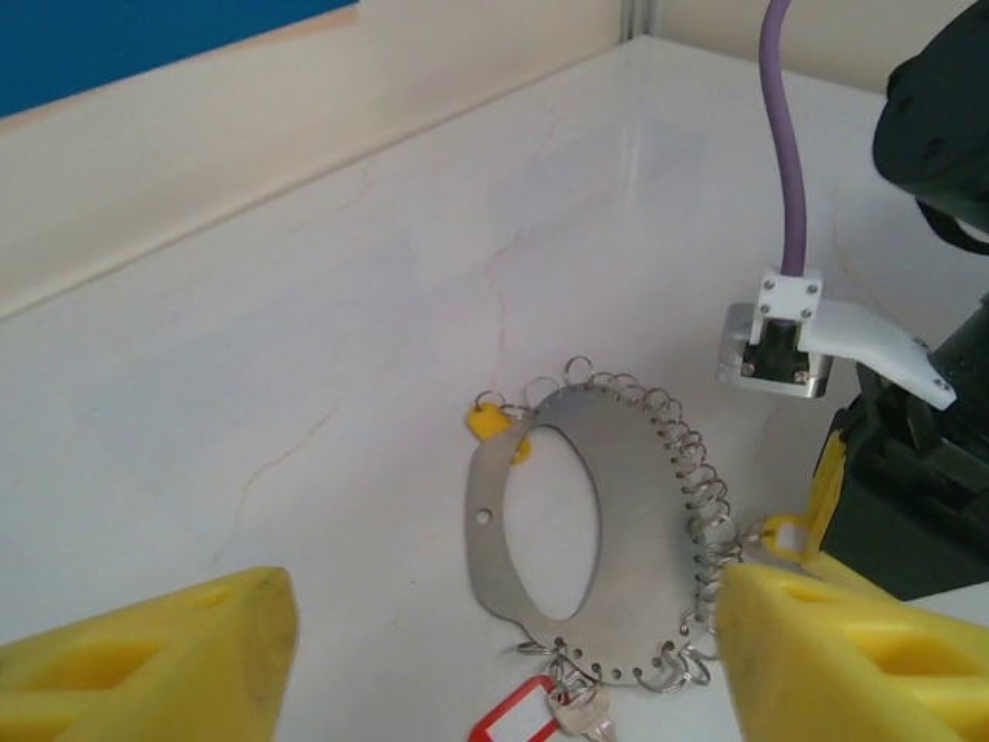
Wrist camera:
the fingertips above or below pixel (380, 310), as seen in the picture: below
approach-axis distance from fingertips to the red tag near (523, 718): 9.9 cm
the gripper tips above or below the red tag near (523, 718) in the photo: above
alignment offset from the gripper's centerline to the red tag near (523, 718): 0.9 cm to the right / 17.3 cm down
